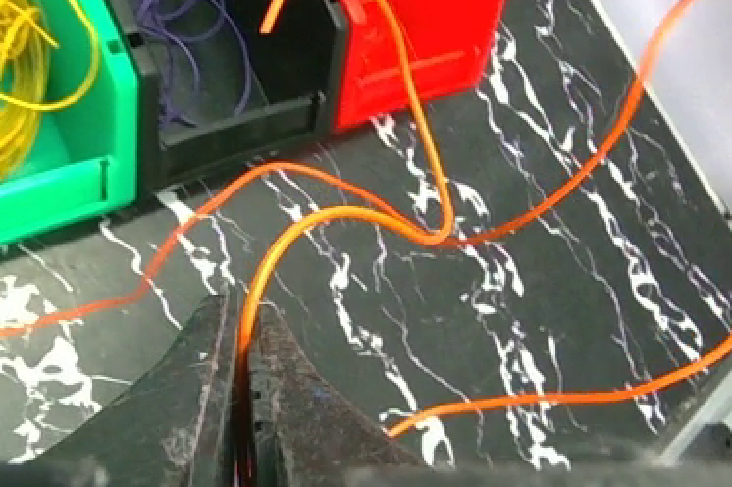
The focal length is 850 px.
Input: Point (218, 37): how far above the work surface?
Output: ~0.0 centimeters
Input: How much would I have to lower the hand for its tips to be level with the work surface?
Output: ~25.5 centimeters
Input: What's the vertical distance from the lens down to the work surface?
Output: ~38.8 centimeters
